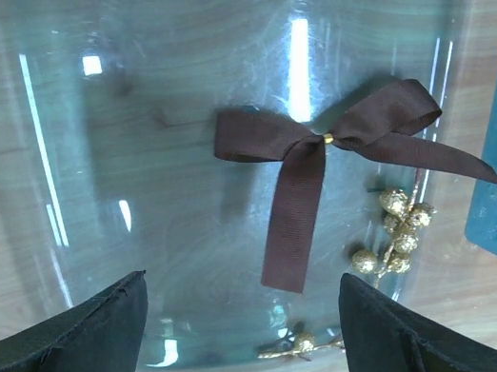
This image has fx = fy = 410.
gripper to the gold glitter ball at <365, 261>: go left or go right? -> right
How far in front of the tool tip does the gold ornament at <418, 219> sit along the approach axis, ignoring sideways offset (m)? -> 0.053 meters
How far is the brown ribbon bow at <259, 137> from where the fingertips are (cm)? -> 6.4 centimeters
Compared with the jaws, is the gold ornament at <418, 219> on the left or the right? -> right
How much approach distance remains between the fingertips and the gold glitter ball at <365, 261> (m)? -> 0.048 meters
